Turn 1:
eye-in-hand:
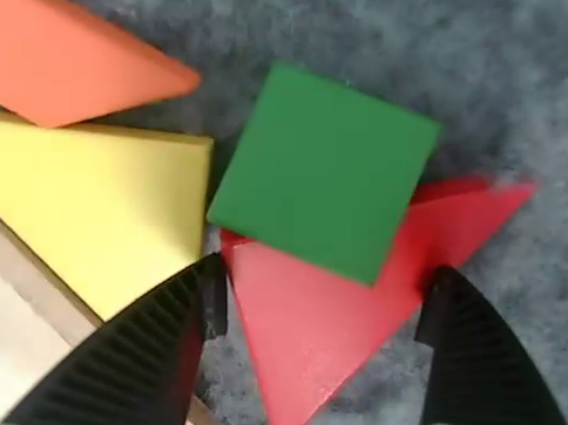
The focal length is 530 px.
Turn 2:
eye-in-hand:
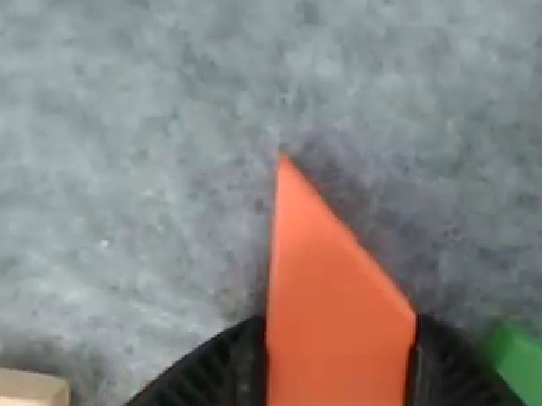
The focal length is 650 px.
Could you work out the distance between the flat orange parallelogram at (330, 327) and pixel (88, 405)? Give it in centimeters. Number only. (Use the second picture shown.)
5.0

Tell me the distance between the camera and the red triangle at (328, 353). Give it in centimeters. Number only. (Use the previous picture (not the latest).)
13.7

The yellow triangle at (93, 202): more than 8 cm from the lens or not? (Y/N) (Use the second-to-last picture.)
Y

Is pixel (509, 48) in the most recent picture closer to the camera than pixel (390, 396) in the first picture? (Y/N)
Y

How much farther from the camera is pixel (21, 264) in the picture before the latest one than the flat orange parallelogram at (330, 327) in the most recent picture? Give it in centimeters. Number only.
2.5

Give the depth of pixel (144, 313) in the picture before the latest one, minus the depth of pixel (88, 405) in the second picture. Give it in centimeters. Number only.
-2.1

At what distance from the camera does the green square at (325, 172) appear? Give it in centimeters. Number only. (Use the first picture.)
11.2

